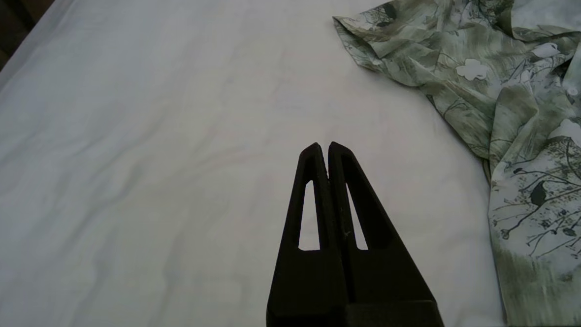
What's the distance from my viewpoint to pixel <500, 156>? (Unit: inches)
12.8 in
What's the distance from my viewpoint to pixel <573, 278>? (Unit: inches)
9.5 in
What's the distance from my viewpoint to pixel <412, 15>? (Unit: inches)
19.1 in
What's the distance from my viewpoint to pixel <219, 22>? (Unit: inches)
17.8 in
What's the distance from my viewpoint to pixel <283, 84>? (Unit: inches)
15.8 in
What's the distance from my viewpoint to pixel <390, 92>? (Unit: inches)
15.8 in
